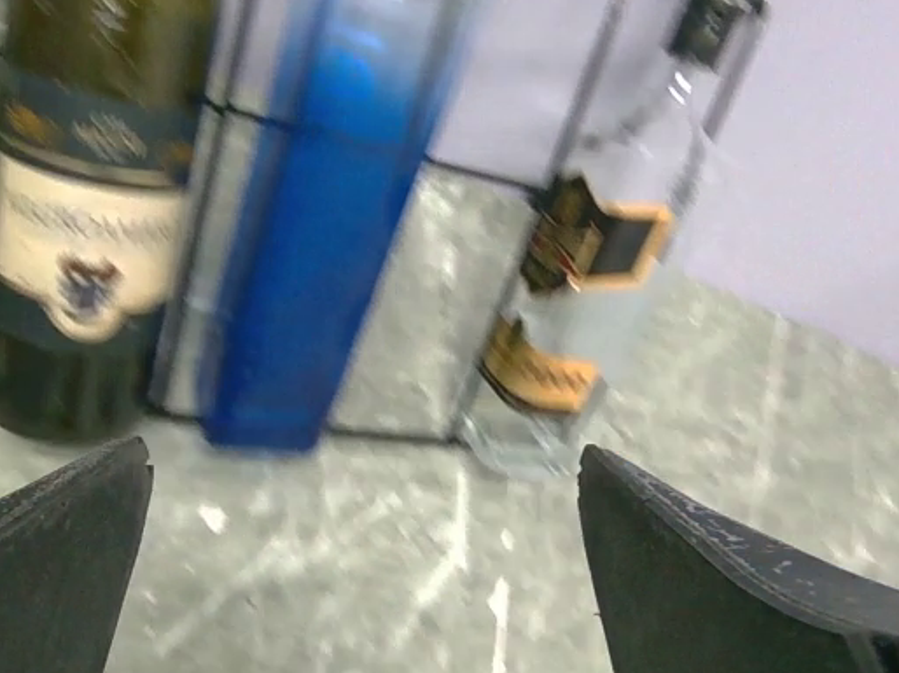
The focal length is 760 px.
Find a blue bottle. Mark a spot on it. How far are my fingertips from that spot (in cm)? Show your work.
Where the fingertips would meet: pixel (362, 460), depth ~ 14.9 cm
Blue bottle: pixel (382, 30), depth ~ 30.0 cm
Ahead = object depth - fingertip depth = 30.0 - 14.9 = 15.1 cm
Right of the fingertips ~ 0.2 cm
Down from the fingertips ~ -15.3 cm
Straight-line distance = sqrt(ahead**2 + right**2 + down**2) = sqrt(15.1**2 + 0.2**2 + (-15.3)**2) = 21.5 cm
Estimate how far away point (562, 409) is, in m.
0.41
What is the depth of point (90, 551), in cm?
11.9
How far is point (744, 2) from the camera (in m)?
0.35
